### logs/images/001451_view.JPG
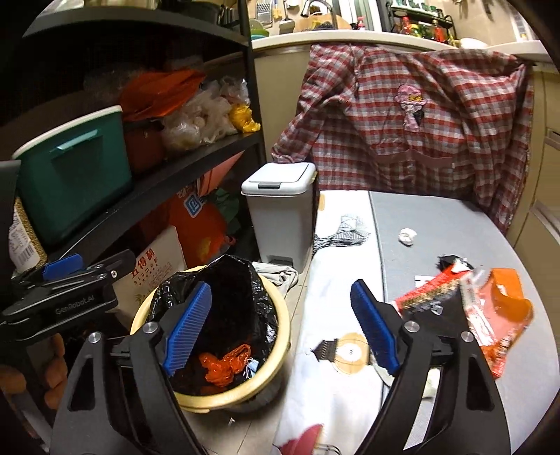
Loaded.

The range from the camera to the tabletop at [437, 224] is 408 millimetres.
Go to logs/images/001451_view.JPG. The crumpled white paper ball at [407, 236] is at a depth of 360 millimetres.
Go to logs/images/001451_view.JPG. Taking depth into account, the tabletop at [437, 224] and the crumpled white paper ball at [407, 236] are 139 millimetres apart.
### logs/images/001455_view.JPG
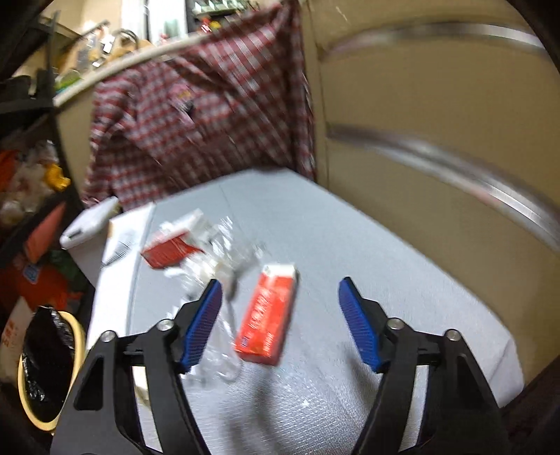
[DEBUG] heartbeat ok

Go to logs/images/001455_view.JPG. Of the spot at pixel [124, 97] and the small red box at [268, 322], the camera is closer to the small red box at [268, 322].
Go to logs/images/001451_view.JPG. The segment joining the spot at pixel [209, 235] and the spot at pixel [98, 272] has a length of 517 millimetres.
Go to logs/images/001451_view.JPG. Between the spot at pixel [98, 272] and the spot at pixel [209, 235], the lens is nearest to the spot at pixel [98, 272].
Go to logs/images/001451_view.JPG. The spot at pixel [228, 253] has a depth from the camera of 748 millimetres.
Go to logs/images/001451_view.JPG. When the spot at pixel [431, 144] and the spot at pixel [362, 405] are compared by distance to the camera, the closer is the spot at pixel [362, 405].
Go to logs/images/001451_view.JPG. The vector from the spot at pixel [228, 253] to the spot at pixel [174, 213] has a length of 299 millimetres.
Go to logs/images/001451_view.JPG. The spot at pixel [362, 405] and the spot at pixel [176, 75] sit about 673 millimetres from each other.
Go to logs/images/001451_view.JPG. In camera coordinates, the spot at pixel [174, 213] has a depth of 486 millimetres.
